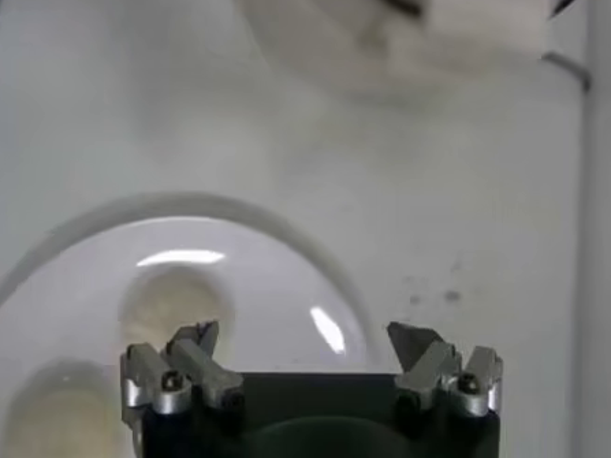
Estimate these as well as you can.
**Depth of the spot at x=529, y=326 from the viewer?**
Around 18.1 inches

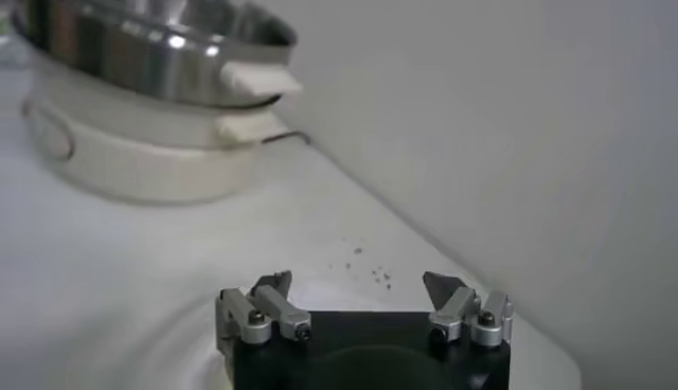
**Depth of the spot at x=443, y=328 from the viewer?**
Around 5.9 inches

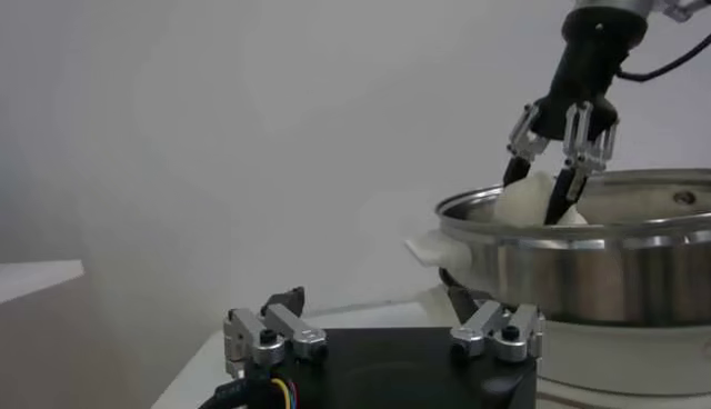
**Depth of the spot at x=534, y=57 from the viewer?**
Around 25.5 inches

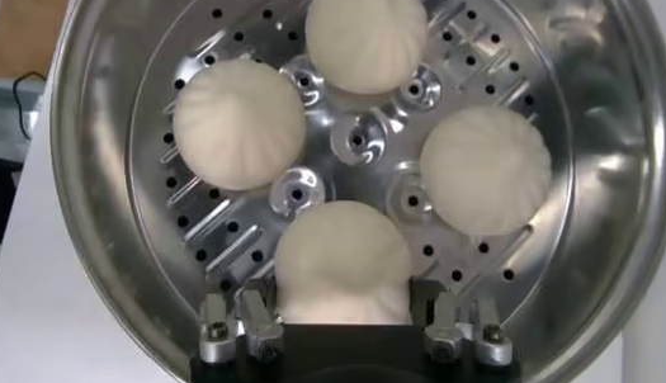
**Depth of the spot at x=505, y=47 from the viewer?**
Around 11.2 inches

